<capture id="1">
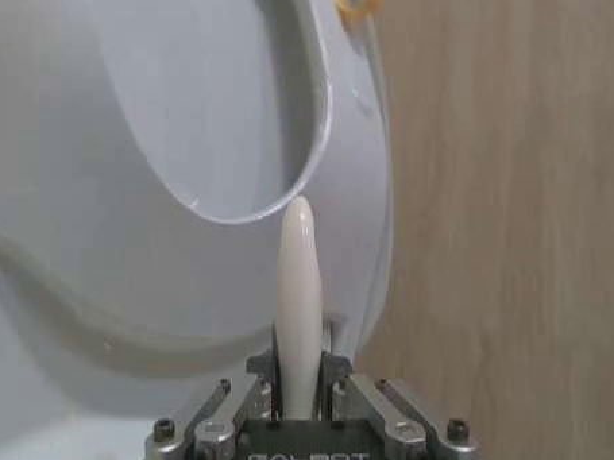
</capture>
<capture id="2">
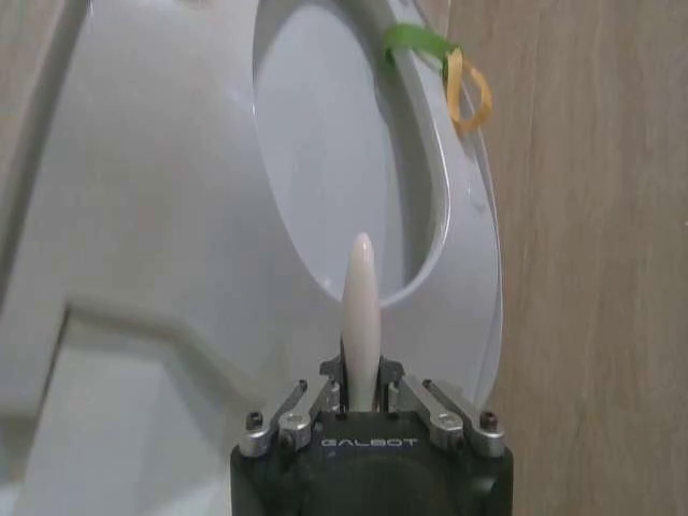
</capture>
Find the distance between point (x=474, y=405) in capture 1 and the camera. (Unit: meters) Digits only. 0.608
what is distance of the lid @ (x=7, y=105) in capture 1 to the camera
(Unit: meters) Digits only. 0.207
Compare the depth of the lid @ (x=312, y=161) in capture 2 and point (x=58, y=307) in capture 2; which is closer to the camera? point (x=58, y=307) in capture 2
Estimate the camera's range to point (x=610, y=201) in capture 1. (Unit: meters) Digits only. 0.541
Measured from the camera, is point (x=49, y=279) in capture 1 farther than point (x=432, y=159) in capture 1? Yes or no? no
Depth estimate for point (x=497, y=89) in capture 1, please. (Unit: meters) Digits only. 0.666
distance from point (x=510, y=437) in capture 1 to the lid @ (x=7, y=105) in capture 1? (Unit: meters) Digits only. 0.597
